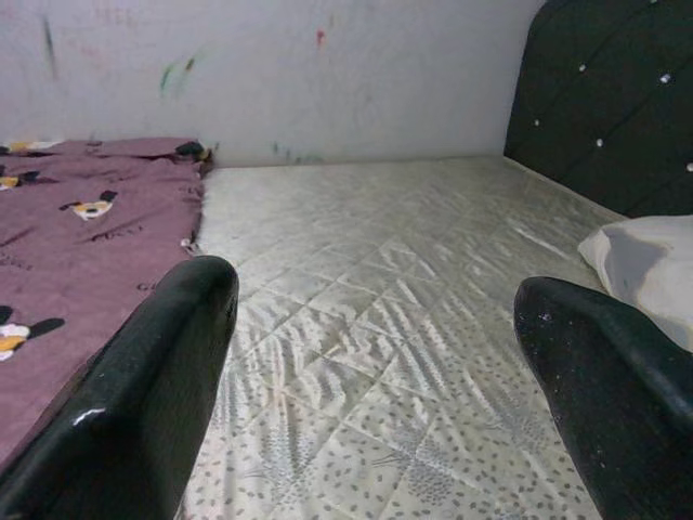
Estimate the camera's range to the spot at pixel (x=321, y=260). (in cm) Round it.
Roughly 93 centimeters.
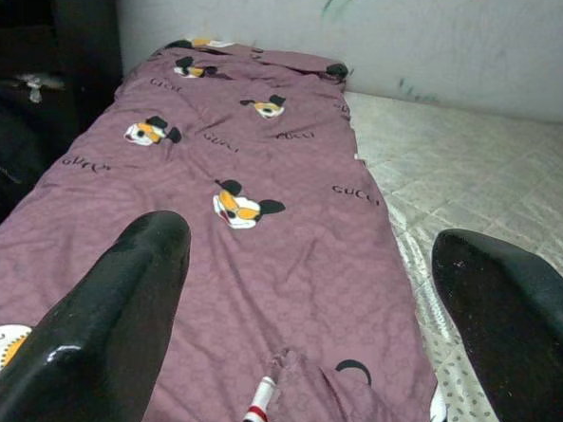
Estimate the camera's range to the spot at pixel (x=244, y=136). (in cm) Round it.
Roughly 91 centimeters.
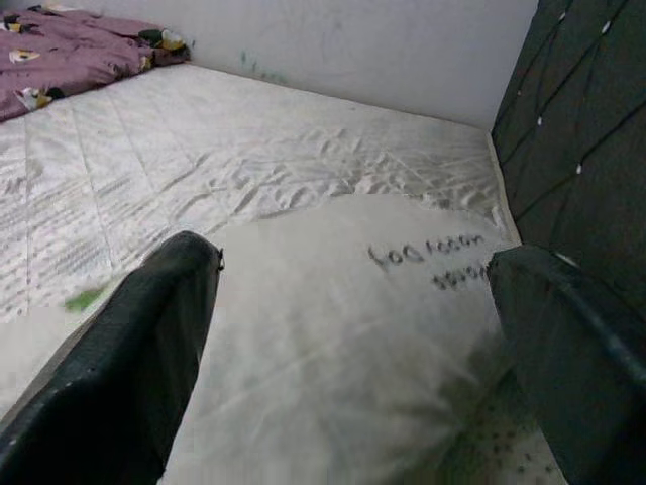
Estimate the camera's range to the spot at pixel (x=175, y=57). (in cm) Round it.
Roughly 141 centimeters.
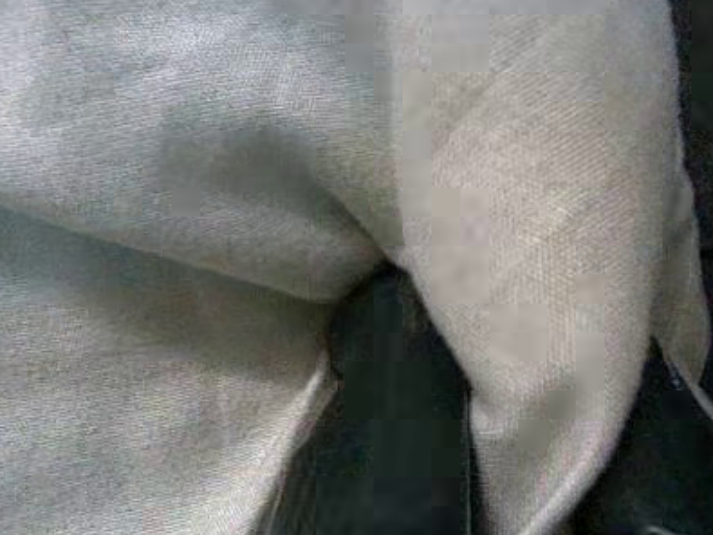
Estimate the camera's range to the spot at pixel (x=111, y=187). (in cm) Round it.
Roughly 7 centimeters.
